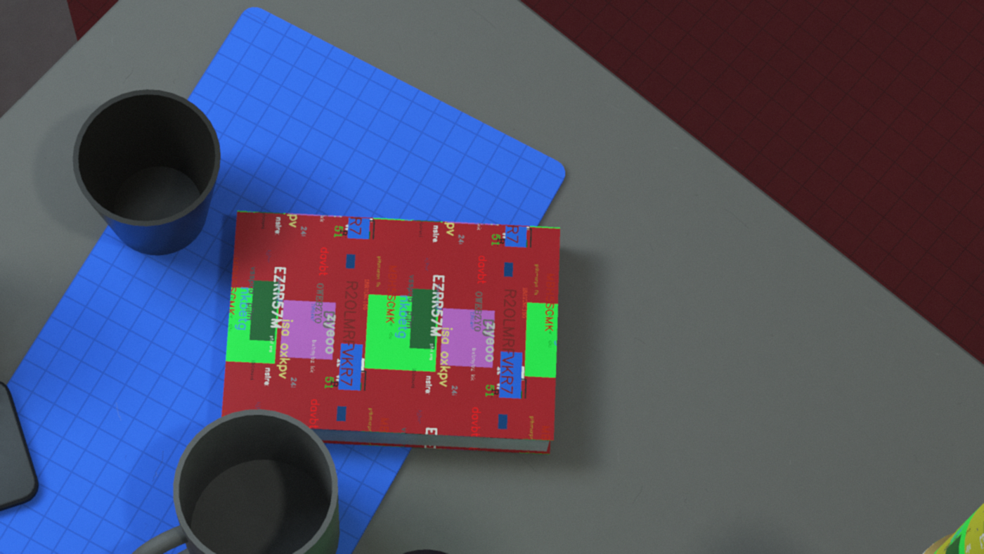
Prompt: Looking at this photo, what's the depth of the cup at x=149, y=169 in meters? A rough figure will do. Answer in a sentence.
Response: The cup at x=149, y=169 lies at roughly 1.4 m from the camera.

Prompt: What's the camera depth reading for the book at x=396, y=330 in meters? A rough figure will do. Answer in a sentence.
Response: The range from the camera to the book at x=396, y=330 is 1.4 m.

Prompt: So how far away from us is the point at x=549, y=222 in this picture in meters? A rough figure will do. Answer in a sentence.
Response: Judging by eye, the point at x=549, y=222 is 1.4 m from the camera.

Prompt: In this picture, how far from the camera is the point at x=192, y=126 in meters? A rough figure will do. Answer in a sentence.
Response: In this image, the depth of the point at x=192, y=126 is roughly 1.4 m.

Prompt: Measure how far the cup at x=149, y=169 and the book at x=396, y=330 are from each other. (Unit: meters) A rough figure will do. Answer in a sentence.
Response: The Euclidean distance from the cup at x=149, y=169 to the book at x=396, y=330 measures 0.2 m.

Prompt: So how far away from us is the point at x=317, y=309 in this picture in meters? A rough figure will do. Answer in a sentence.
Response: The camera sees the point at x=317, y=309 at a depth of 1.4 m.

Prompt: Find the distance between the point at x=854, y=392 and the camera. (Unit: meters) A rough figure will do. Answer in a sentence.
Response: The distance from the camera to the point at x=854, y=392 comes out to 1.4 m.

Prompt: Compute the depth of the point at x=409, y=223 in camera coordinates. (Unit: meters) A rough figure will do. Answer in a sentence.
Response: Measured from the camera, the point at x=409, y=223 is 1.4 m away.

